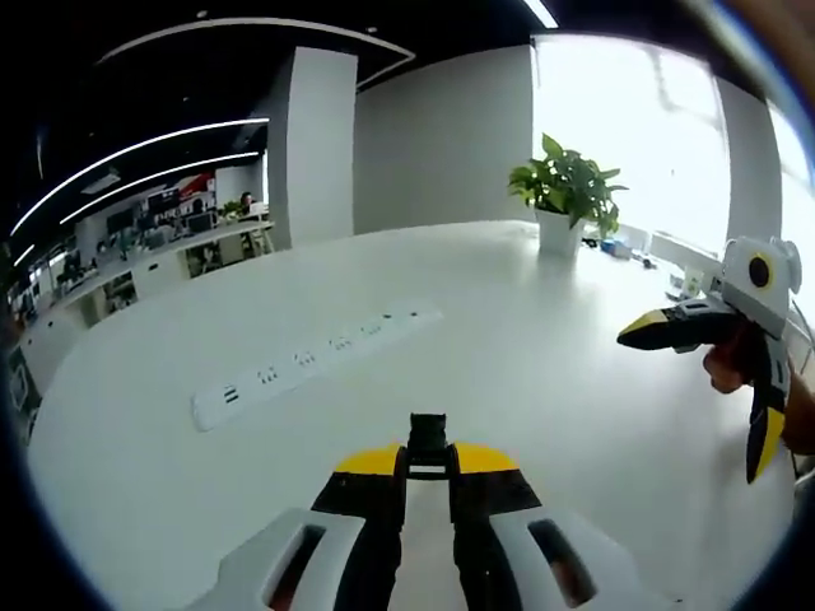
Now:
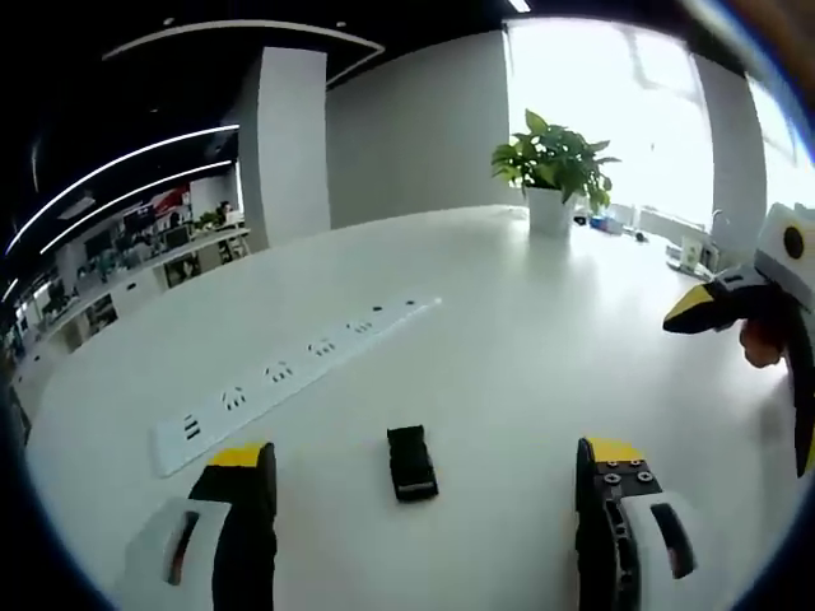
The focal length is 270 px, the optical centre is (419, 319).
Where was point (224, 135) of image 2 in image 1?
[253, 127]
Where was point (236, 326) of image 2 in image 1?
[267, 318]
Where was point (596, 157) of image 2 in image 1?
[606, 184]
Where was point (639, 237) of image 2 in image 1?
[647, 263]
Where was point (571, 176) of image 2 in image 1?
[579, 202]
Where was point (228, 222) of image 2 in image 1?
[252, 212]
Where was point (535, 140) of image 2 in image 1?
[550, 163]
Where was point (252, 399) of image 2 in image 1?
[283, 377]
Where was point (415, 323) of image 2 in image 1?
[418, 330]
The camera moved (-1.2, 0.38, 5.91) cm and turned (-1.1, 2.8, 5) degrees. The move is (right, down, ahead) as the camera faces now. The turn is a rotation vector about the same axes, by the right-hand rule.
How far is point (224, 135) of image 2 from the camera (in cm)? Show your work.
Match in image 1: (253, 127)
Lens distortion: too large to triangulate
Depth ≈ 294.2 cm
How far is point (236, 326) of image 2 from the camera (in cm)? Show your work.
Match in image 1: (267, 318)
Lens distortion: too large to triangulate
Depth ≈ 26.5 cm
